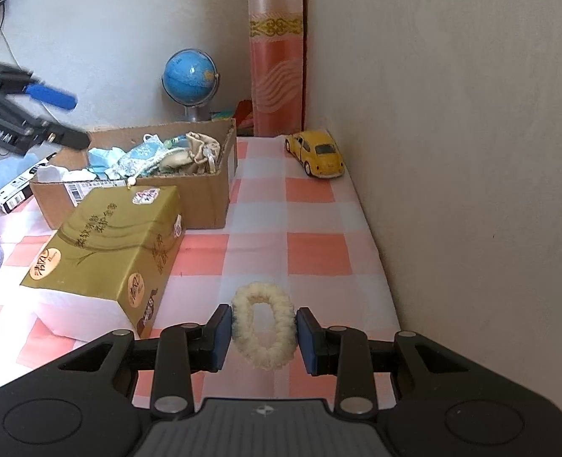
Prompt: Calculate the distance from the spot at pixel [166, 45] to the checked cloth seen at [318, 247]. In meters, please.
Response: 1.172

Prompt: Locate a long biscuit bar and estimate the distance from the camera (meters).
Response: Not in view.

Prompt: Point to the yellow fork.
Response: Not found.

